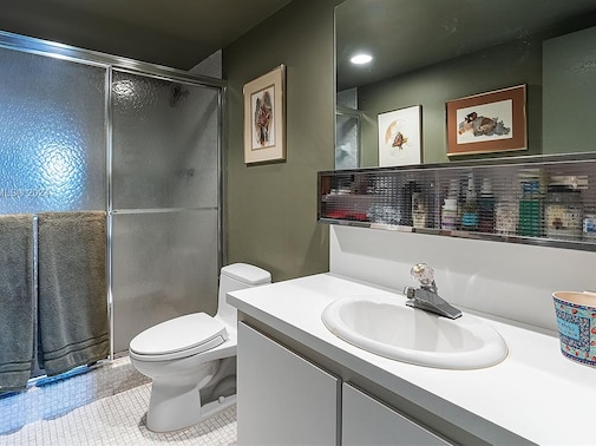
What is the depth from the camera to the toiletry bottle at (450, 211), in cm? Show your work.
Edges: (449, 196), (449, 230)
True size across the line of sight ≈ 11.6 cm
Size in pixels = 230 − 196 = 34 px
Focal length ≈ 330 px
Distance = focal length × true size ÷ size in pixels = 330 × 11.6 ÷ 34 = 112.6 cm
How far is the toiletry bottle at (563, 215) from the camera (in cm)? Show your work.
Edges: (563, 184), (563, 239)
True size across the line of sight ≈ 14.9 cm
Size in pixels = 239 − 184 = 55 px
Distance = focal length × true size ÷ size in pixels = 330 × 14.9 ÷ 55 = 89.4 cm
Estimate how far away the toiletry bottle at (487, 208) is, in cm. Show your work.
Edges: (486, 178), (486, 232)
True size across the line of sight ≈ 17.0 cm
Size in pixels = 232 − 178 = 54 px
Distance = focal length × true size ÷ size in pixels = 330 × 17.0 ÷ 54 = 103.9 cm
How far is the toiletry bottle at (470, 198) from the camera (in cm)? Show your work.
Edges: (470, 174), (469, 230)
True size across the line of sight ≈ 18.4 cm
Size in pixels = √((470 − 469)² + (230 − 174)²) = 56 px
Distance = focal length × true size ÷ size in pixels = 330 × 18.4 ÷ 56 = 108.4 cm
